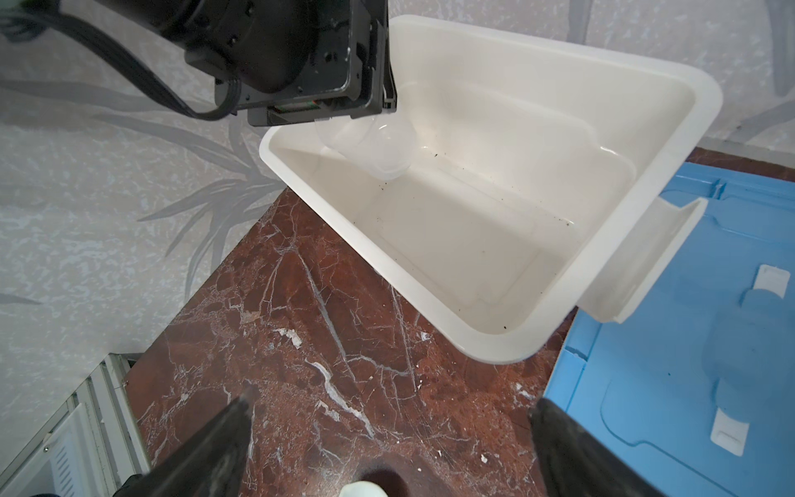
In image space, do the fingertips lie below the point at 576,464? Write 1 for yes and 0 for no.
0
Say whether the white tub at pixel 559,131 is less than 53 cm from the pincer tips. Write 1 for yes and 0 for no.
1
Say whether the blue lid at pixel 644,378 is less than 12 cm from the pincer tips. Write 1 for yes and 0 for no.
0
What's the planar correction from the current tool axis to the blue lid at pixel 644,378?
right by 23.7 cm, down by 12.5 cm
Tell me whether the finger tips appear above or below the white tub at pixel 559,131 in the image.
below
